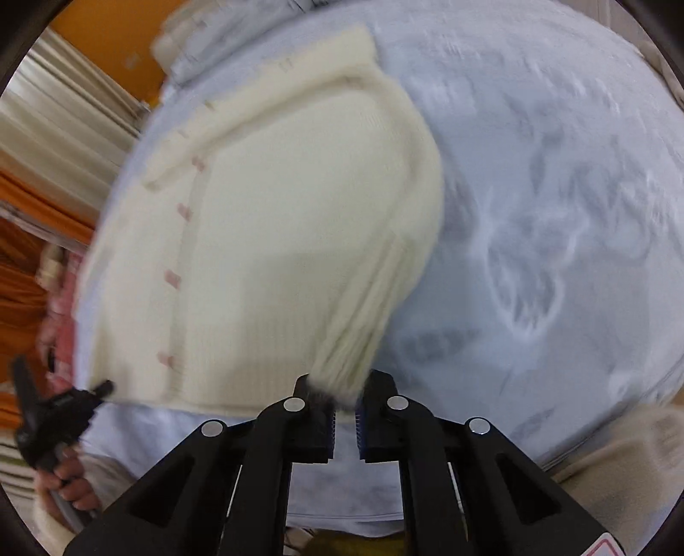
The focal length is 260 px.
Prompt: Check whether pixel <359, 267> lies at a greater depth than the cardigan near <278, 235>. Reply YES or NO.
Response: NO

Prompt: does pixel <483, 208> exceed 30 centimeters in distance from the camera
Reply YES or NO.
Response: NO

